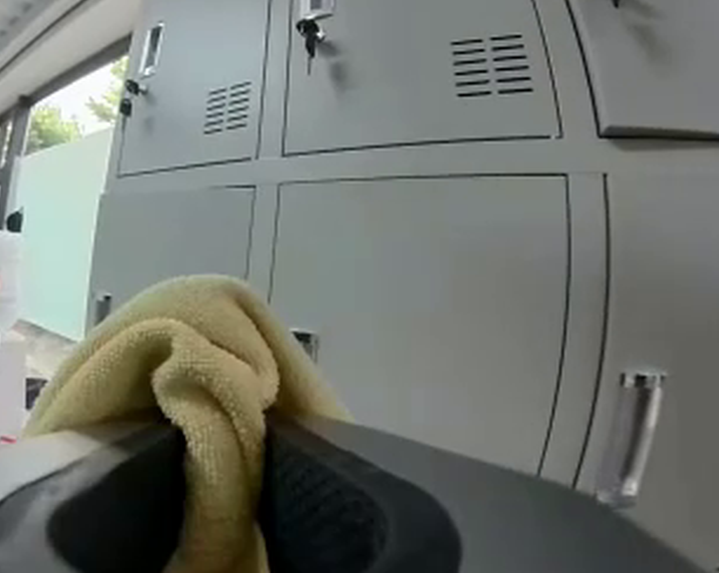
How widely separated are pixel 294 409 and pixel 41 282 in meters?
2.562

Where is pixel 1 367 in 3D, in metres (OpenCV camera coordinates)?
(-1.528, 0.446, 1.049)

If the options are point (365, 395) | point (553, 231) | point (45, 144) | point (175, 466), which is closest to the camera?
point (175, 466)

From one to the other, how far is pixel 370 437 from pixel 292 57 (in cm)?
40.2

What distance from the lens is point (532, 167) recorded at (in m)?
0.295

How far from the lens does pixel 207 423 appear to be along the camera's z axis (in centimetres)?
8.6

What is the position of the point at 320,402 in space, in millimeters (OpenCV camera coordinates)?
(-11, 38, 118)

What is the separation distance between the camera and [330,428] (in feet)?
0.329

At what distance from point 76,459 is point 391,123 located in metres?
0.344

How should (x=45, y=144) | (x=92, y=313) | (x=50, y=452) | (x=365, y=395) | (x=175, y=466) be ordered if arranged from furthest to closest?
(x=45, y=144), (x=92, y=313), (x=365, y=395), (x=175, y=466), (x=50, y=452)

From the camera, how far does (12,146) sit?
182.3 centimetres

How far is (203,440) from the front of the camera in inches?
3.36

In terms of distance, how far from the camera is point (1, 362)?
104.6 centimetres

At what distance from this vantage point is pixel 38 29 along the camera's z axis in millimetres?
1244

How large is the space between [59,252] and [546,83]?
2379mm

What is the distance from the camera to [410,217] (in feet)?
1.058

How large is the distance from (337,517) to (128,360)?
6.4cm

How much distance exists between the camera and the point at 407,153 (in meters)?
0.323

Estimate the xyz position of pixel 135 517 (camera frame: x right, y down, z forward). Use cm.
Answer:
(-4.8, 5.8, 6.7)

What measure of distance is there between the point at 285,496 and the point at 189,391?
1.53 inches

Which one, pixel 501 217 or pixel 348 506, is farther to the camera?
pixel 501 217

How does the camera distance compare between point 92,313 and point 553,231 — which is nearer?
point 553,231

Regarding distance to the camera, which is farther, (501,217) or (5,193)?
(5,193)
